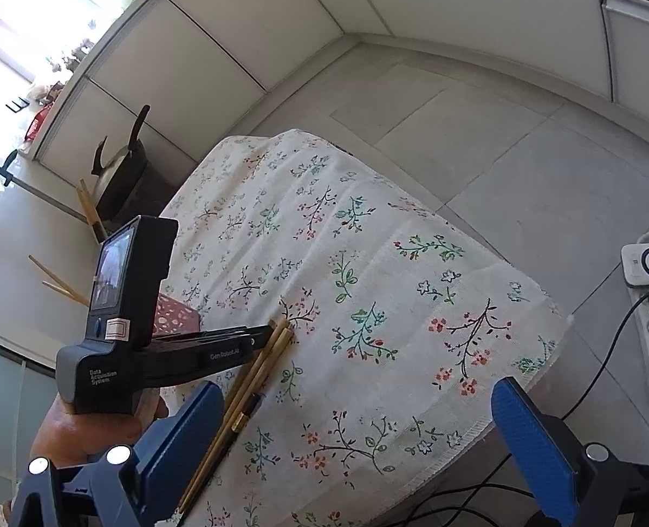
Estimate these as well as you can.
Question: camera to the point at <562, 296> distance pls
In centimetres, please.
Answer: 37.7 centimetres

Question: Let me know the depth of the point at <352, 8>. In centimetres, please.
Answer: 89.8 centimetres

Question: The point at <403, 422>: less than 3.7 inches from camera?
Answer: no

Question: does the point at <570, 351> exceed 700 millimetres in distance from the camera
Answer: no

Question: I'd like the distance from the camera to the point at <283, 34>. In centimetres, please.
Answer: 108.5 centimetres

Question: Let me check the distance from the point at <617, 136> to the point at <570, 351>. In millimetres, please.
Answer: 421 millimetres

